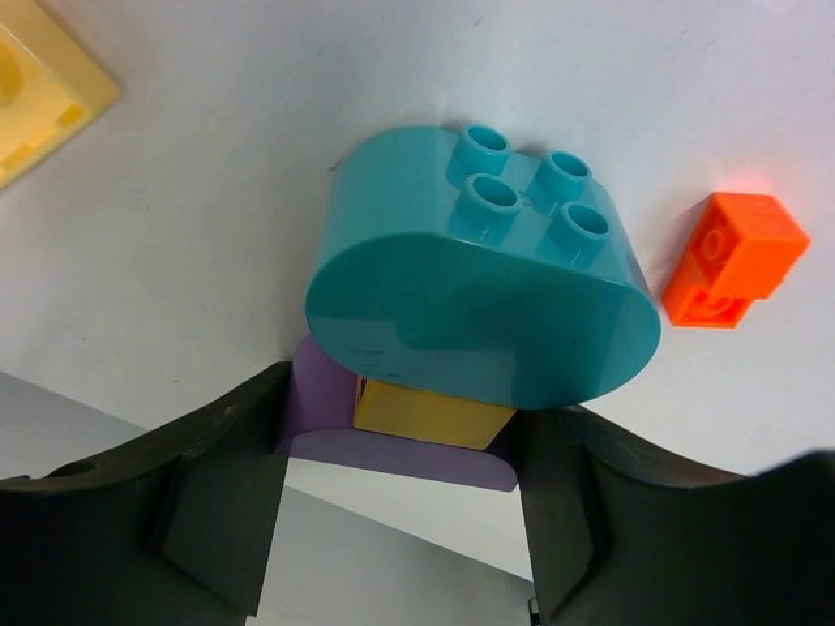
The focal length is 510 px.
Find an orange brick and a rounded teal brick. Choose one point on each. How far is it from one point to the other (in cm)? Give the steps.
Orange brick: at (733, 258), depth ≈ 10.1 cm
Rounded teal brick: at (483, 300), depth ≈ 8.4 cm
Gap in the image plane ≈ 5.3 cm
Depth gap = 10.1 - 8.4 = 1.7 cm
Distance = sqrt(gap in the image plane^2 + depth gap^2) = sqrt(5.3^2 + 1.7^2) = 5.6 cm
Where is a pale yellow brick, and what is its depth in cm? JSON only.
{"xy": [34, 104], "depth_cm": 8.8}
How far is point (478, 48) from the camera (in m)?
0.090
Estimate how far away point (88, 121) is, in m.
0.101
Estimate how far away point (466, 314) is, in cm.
8.6
